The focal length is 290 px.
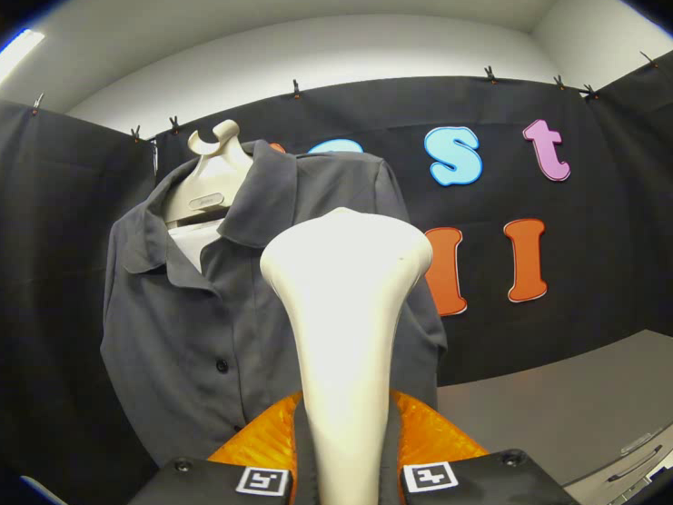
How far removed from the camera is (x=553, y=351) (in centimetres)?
84.4

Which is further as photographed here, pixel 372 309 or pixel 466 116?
pixel 466 116

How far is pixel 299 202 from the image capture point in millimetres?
297

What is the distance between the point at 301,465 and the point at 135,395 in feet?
1.253

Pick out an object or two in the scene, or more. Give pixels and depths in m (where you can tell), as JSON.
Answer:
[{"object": "cream mannequin torso", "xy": [209, 180], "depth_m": 0.332}, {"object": "white garment steamer", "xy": [346, 331], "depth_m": 0.112}, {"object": "grey tabletop", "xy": [575, 411]}, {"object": "dark grey button-up shirt", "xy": [193, 321], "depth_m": 0.288}]

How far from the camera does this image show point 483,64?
3.100 feet

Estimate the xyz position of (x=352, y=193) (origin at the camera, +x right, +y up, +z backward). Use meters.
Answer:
(0.017, 0.071, -0.300)

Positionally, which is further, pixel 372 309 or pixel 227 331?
pixel 227 331

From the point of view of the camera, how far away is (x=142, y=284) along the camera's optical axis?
0.307 m

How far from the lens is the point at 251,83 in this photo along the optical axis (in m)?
1.104

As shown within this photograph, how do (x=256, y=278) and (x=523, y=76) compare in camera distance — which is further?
(x=523, y=76)

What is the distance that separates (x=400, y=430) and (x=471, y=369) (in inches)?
40.98

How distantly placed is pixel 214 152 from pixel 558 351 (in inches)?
50.96

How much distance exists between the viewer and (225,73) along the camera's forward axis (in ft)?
3.692

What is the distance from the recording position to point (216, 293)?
282 millimetres

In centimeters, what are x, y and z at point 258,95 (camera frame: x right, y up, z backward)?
(-35.3, 80.0, -108.9)

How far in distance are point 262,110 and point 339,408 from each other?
125.8 cm

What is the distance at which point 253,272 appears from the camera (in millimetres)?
285
